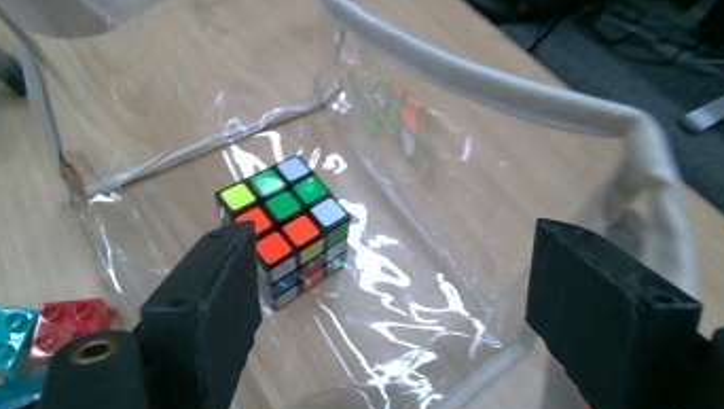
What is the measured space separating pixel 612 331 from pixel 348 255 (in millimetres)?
237

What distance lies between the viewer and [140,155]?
1.074 feet

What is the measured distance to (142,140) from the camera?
0.336 meters

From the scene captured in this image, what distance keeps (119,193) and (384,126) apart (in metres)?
0.200

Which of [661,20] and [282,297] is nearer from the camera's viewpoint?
[282,297]

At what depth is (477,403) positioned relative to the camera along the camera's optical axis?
0.259 m

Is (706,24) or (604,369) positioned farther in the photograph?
(706,24)

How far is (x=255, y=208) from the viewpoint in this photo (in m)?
0.245

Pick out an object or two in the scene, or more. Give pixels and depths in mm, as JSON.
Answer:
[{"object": "puzzle cube", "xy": [284, 227], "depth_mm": 242}]

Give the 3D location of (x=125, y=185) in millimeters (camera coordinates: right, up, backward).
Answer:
(-161, 13, -311)

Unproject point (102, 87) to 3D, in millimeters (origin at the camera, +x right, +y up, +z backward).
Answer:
(-205, 92, -361)

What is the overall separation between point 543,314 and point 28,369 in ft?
0.841

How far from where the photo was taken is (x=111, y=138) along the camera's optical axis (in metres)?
0.334

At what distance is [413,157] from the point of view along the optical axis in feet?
1.175

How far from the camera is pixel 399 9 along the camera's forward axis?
1.537ft

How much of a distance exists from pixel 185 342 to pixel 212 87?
344 millimetres

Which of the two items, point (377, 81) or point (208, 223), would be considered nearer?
point (208, 223)

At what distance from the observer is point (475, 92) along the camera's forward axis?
11.7 cm
